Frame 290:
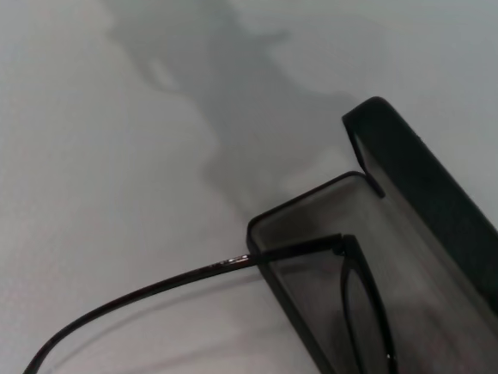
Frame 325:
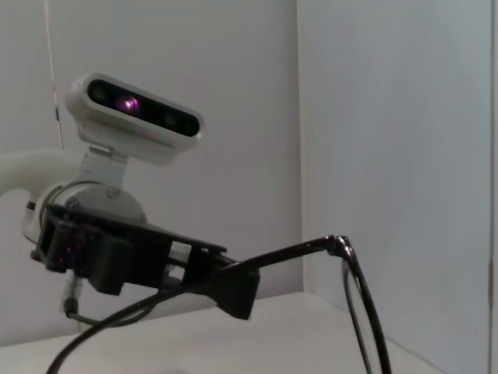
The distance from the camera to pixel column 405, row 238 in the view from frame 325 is 637 mm.
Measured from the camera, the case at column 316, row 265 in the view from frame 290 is 234 mm away.
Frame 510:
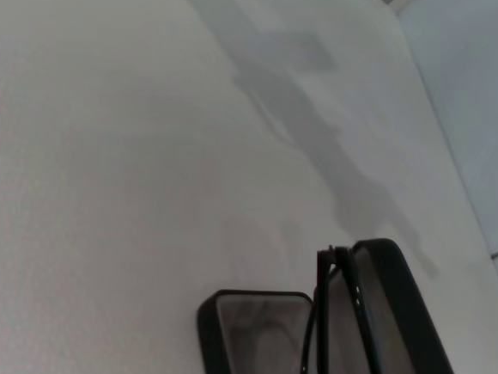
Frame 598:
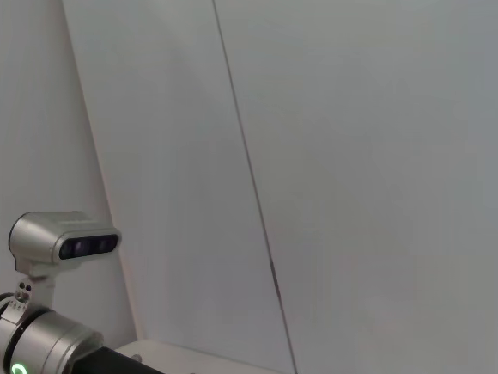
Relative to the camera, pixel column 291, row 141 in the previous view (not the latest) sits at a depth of 373 mm.
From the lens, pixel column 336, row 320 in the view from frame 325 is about 772 mm away.
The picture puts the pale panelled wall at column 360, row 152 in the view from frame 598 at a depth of 514 mm.
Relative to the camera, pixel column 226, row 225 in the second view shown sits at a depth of 824 mm.
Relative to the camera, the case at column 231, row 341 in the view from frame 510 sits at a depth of 232 mm.
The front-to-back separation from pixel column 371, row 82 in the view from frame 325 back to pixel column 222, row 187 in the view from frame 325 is 145 mm.
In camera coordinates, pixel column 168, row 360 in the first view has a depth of 222 mm.
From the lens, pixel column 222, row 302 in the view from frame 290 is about 234 mm away.
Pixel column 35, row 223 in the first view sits 246 mm from the camera.
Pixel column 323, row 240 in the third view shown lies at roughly 334 mm from the camera.
